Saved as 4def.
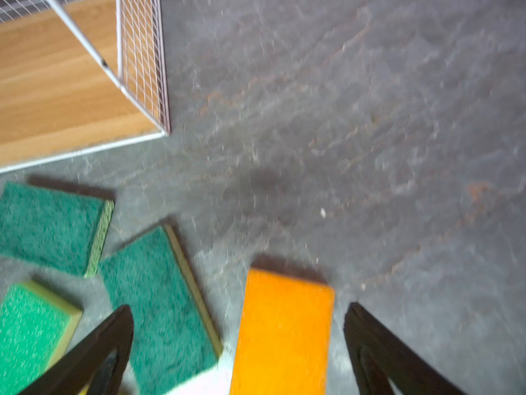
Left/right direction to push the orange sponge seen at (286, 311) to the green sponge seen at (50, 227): left.
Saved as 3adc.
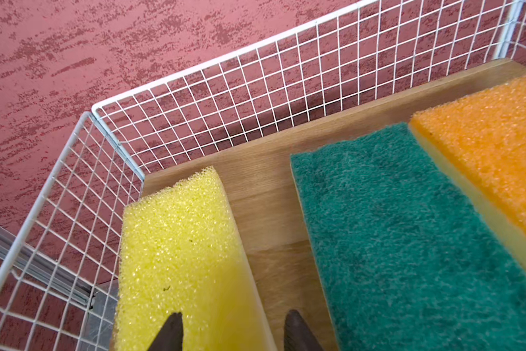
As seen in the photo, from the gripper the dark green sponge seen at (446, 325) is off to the right.
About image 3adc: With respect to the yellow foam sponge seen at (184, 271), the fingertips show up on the right side of the frame.
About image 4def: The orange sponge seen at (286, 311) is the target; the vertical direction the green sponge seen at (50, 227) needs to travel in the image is down.
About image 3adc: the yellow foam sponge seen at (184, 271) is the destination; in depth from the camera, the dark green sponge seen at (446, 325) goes farther
